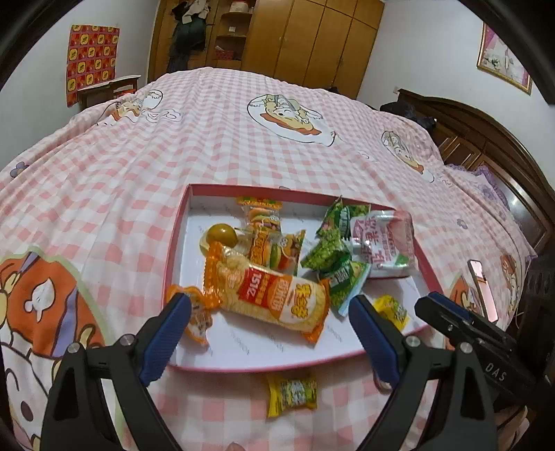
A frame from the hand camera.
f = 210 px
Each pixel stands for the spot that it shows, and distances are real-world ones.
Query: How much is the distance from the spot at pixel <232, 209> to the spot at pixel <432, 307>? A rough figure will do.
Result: About 22 cm, straight-line.
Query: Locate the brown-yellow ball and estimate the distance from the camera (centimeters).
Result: <222, 234>, 19 cm
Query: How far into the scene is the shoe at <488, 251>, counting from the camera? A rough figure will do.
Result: I don't see any shoe in this image.
